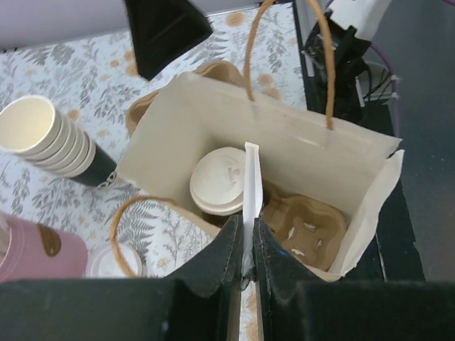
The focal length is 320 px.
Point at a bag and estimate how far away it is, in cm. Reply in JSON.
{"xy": [323, 158], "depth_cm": 33.1}
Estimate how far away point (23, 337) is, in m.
0.030
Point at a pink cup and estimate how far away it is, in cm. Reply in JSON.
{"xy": [42, 252], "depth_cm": 45.0}
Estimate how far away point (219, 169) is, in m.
0.390
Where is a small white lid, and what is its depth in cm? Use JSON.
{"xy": [218, 176], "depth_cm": 38.7}
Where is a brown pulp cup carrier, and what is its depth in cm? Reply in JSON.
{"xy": [223, 71], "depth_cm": 55.6}
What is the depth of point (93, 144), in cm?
49.9
